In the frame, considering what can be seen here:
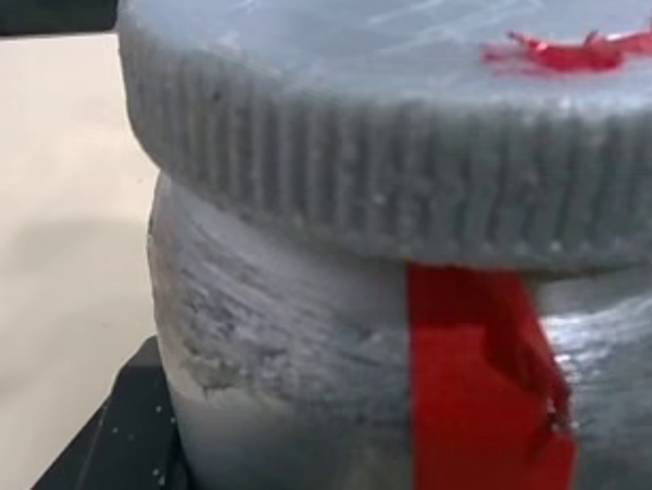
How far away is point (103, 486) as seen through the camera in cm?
6.4

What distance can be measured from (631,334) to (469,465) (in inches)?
0.53

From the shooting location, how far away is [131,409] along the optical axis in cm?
7.1

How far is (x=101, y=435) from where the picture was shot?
0.069 metres

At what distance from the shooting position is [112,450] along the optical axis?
2.65 inches

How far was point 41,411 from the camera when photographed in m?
0.280

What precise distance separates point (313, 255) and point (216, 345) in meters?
0.010

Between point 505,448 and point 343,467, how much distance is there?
0.011 m

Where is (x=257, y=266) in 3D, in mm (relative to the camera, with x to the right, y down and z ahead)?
(-4, 1, 55)

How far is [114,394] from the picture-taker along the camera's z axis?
0.239ft

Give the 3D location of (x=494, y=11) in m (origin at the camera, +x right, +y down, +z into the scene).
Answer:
(0.012, -0.016, 0.060)

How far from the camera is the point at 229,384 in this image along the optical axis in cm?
5.8

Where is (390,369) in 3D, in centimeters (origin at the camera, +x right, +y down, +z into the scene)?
(0.4, 0.8, 5.3)

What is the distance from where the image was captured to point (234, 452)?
0.060 meters

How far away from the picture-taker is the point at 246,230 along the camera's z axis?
5.5cm

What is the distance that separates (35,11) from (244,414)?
0.084 meters

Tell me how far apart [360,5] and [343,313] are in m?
0.022
